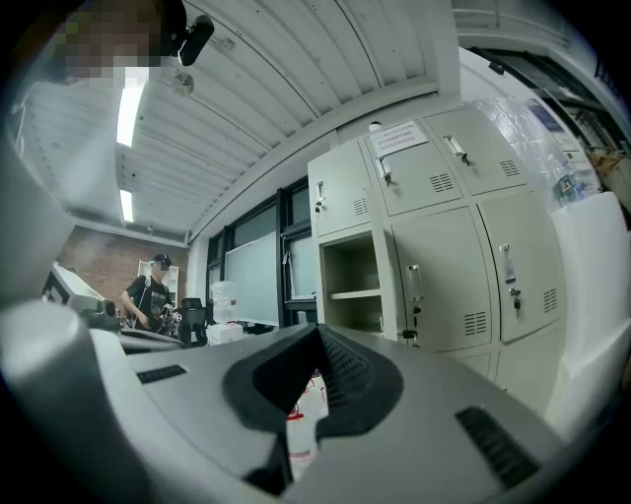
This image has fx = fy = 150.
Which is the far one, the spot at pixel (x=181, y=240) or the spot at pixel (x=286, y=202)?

The spot at pixel (x=181, y=240)

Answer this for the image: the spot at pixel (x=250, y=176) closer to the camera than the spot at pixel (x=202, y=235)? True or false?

True

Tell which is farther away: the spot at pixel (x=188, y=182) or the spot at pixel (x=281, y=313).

The spot at pixel (x=188, y=182)

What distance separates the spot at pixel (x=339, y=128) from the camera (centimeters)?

About 128 cm

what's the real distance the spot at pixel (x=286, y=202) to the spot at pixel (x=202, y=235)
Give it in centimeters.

About 274 cm

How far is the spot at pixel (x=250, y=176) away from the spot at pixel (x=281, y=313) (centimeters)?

About 188 cm

